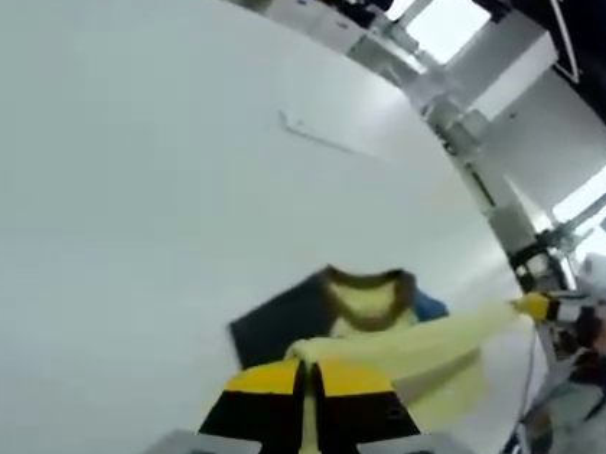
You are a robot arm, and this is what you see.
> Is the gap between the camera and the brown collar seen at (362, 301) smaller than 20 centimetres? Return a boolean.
false
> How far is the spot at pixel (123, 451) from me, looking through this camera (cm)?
12.9 centimetres
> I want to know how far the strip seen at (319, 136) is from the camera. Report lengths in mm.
494 millimetres
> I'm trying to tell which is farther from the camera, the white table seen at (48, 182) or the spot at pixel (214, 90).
the spot at pixel (214, 90)
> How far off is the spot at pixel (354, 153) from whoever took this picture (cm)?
53.1 centimetres
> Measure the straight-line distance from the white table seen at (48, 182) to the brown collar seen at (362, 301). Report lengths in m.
0.333 metres
